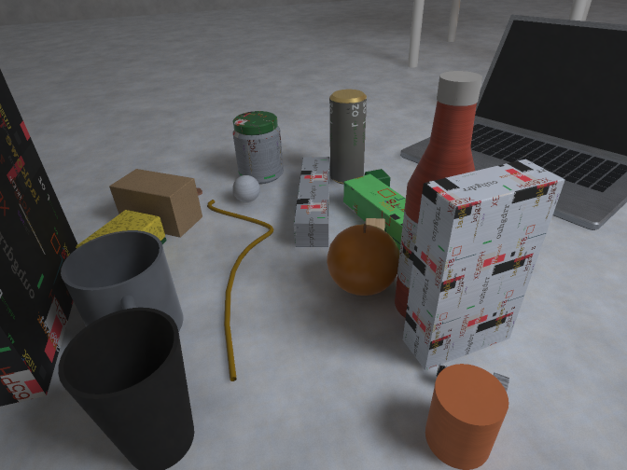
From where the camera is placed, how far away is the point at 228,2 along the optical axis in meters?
2.40

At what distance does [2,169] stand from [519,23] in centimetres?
83.1

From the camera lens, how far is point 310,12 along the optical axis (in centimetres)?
219.4

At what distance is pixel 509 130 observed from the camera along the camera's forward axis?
78.5 centimetres

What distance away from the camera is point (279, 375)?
37.6 cm

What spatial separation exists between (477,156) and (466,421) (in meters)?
0.52

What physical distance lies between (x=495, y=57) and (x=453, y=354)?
2.141 ft

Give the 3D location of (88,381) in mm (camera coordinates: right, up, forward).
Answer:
(-152, -99, 283)

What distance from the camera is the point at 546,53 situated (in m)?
0.74

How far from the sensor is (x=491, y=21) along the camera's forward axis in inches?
70.25

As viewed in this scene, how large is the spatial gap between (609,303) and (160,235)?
514 mm

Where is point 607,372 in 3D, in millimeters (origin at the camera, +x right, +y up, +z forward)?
(256, -120, 368)

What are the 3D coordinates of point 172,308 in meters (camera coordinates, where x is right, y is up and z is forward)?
(-0.136, -0.070, 0.403)

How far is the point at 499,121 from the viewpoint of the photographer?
797 mm

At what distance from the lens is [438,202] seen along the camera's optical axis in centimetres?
29.3

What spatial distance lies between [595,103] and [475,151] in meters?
0.20

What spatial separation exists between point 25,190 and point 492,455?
0.46m

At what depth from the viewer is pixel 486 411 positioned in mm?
279
